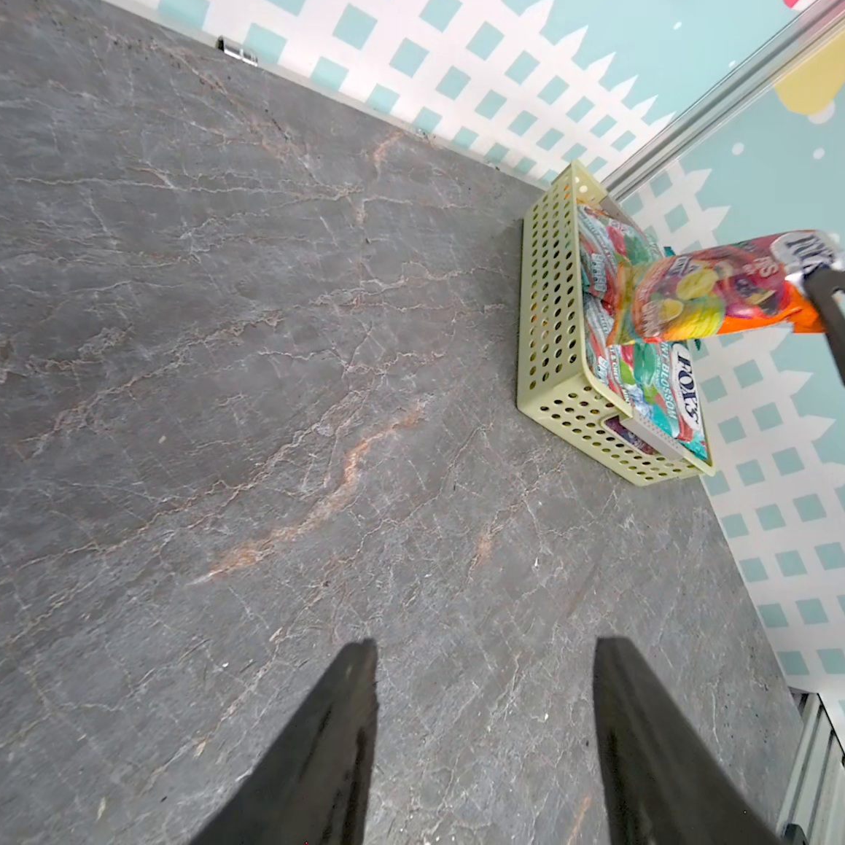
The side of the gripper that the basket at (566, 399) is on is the right.
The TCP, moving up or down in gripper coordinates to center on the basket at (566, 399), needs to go 10.1 centimetres down.
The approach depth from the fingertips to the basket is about 30.1 centimetres.
